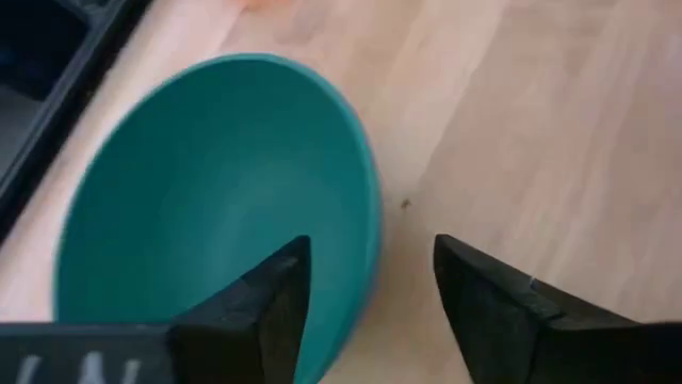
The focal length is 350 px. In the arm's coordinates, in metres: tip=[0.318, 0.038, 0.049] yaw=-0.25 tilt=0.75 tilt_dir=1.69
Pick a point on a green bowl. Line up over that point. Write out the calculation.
Green bowl: pixel (230, 171)
Going straight down, the gripper lands at: (375, 256)
Offset right in the picture ~ -0.085 m
Offset up in the picture ~ 0.056 m
Picture right, in the arm's axes = (cos(yaw), sin(yaw)) = (cos(-0.25), sin(-0.25)) = (0.969, -0.247)
Picture up, in the arm's axes = (-sin(yaw), cos(yaw)) = (0.247, 0.969)
Move = offset right * picture right + offset up * picture up = -0.085 * (0.969, -0.247) + 0.056 * (0.247, 0.969) = (-0.069, 0.075) m
Goal = tip + move = (0.318, 0.038) + (-0.069, 0.075) = (0.249, 0.113) m
Length of the move = sqrt((-0.069)**2 + 0.075**2) = 0.102 m
Lined up already (within 0.02 m)? 0.102 >= 0.02, so no
